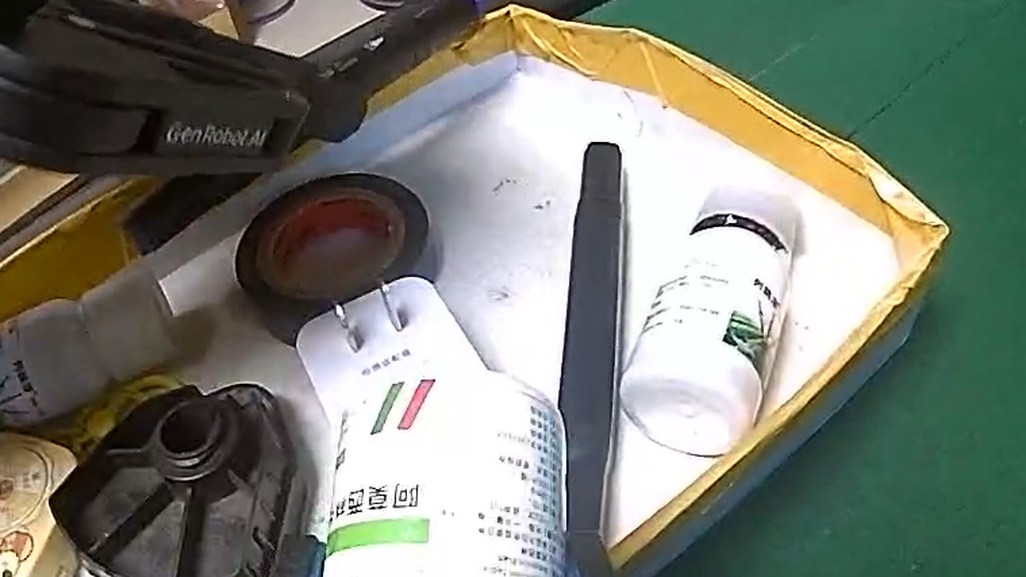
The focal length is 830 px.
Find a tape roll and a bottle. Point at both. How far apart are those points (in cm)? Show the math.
Tape roll: pixel (338, 238), depth ≈ 25.7 cm
Bottle: pixel (713, 323), depth ≈ 18.5 cm
Offset in the image plane ≈ 9.8 cm
Depth offset = 25.7 − 18.5 = 7.2 cm
Distance = √(offset in the image plane² + depth offset²) = √(9.8² + 7.2²) = 12.2 cm
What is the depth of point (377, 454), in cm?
11.0
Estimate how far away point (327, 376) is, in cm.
20.8
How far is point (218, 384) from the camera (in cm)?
24.2
